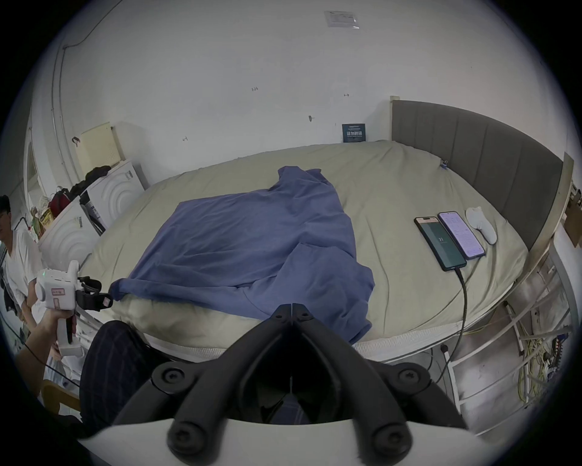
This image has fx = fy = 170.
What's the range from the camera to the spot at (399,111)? Looks like 0.761 m.
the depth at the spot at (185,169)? It's 1.239 m away.
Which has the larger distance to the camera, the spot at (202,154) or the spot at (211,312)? It would be the spot at (202,154).
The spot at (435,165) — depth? The spot at (435,165) sits about 0.521 m away.
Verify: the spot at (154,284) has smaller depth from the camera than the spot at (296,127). Yes.
